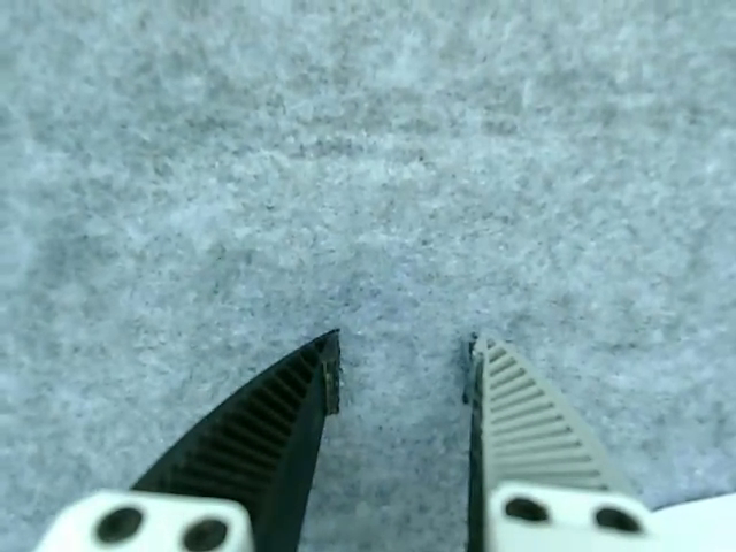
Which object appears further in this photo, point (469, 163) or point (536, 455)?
point (469, 163)

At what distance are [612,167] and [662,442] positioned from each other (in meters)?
0.084

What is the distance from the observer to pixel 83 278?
0.151m

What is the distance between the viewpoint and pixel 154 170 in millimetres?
148

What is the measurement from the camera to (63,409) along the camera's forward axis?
6.16 inches

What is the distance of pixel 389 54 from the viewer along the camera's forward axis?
0.145 metres

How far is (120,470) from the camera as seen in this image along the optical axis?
0.160m

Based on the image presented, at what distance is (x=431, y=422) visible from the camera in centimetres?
15.9

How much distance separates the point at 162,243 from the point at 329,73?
2.67 inches

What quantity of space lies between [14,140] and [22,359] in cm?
6.3

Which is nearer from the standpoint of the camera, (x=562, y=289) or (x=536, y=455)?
(x=536, y=455)

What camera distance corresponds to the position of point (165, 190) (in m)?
0.149

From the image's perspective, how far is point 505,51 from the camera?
14.5 centimetres

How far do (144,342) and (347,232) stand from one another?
68 mm

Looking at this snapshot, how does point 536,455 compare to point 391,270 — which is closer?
point 536,455

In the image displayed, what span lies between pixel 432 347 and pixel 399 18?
0.307 feet

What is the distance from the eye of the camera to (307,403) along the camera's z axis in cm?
11.2

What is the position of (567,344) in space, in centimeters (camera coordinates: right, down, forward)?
(5.9, 2.1, 15.5)

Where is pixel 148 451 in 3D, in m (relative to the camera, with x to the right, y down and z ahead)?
(-0.067, 0.054, 0.159)

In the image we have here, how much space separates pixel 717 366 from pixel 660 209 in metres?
0.050

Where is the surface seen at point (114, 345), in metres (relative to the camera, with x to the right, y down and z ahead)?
(-0.075, 0.021, 0.154)
